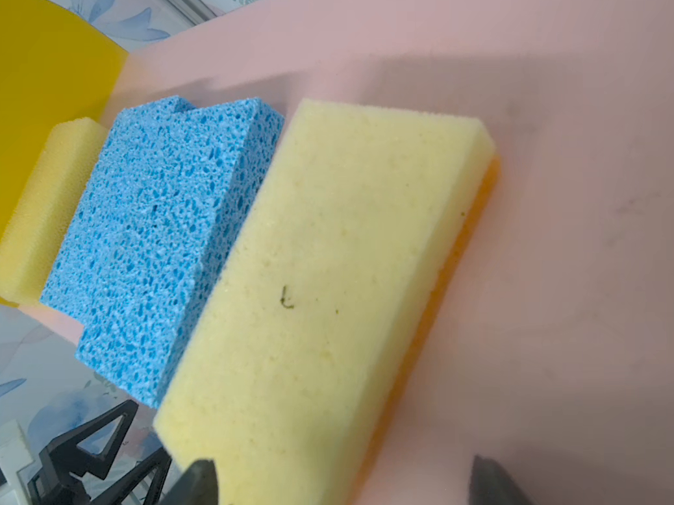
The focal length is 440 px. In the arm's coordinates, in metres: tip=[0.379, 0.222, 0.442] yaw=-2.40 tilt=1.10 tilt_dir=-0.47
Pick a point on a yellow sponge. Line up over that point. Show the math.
Yellow sponge: at (26, 252)
Going straight down, the gripper lands at: (390, 485)
Gap right in the image ≈ -0.221 m
Gap up in the image ≈ 0.117 m
Image right, in the arm's axes = (cos(yaw), sin(yaw)) = (cos(-2.40), sin(-2.40)) = (-0.737, -0.675)
Image up, in the arm's axes = (-sin(yaw), cos(yaw)) = (0.675, -0.737)
Move = gap right · image right + gap up · image up = -0.221 · (-0.737, -0.675) + 0.117 · (0.675, -0.737) = (0.242, 0.063) m
Target = tip + move = (0.379, 0.222) + (0.242, 0.063) = (0.621, 0.285) m
Distance to move = √(0.242² + 0.063²) = 0.250 m
Lined up to begin with (within 0.02 m)? 0.250 ≥ 0.02, so no
